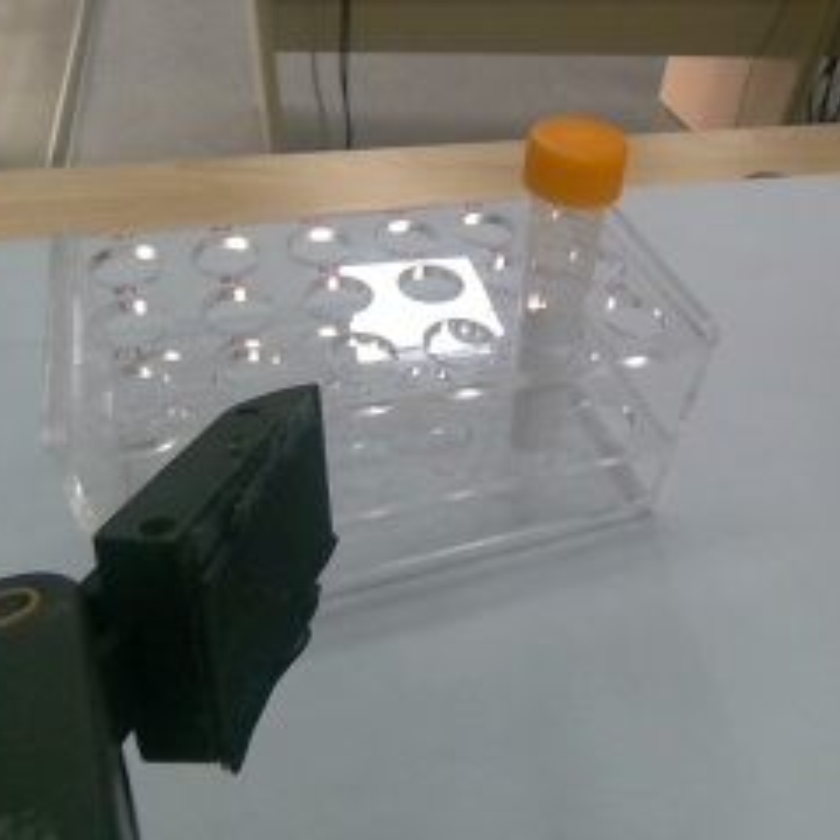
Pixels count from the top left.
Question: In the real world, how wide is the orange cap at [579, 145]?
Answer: 21 mm

